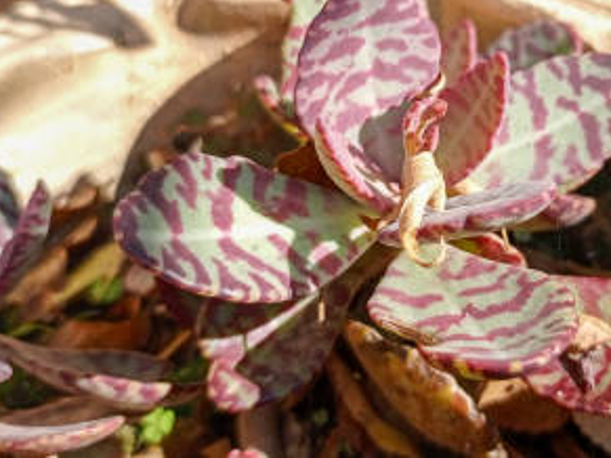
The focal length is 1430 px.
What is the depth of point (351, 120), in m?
0.30
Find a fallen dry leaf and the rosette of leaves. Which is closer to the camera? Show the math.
Fallen dry leaf: pixel (521, 408), depth: about 31.3 cm
Rosette of leaves: pixel (404, 194), depth: about 28.4 cm
Depths: 28.4 < 31.3
Answer: rosette of leaves
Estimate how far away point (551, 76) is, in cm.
31.0
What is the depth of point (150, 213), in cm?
27.0
